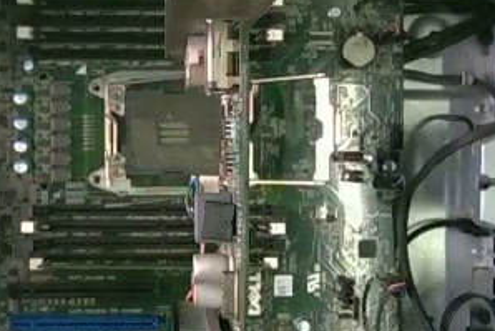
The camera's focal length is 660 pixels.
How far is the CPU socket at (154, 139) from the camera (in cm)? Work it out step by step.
True span: about 7.6 cm
Edges: (154, 195), (156, 71)
Span in the image = sqrt((156 - 154)^2 + (195 - 71)^2) = 124 px
Distance from the camera = focal length * true span / span in the image = 660 * 7.6 / 124 = 40.5 cm
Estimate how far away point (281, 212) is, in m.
0.404
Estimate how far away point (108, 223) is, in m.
0.400
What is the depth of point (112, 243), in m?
0.401
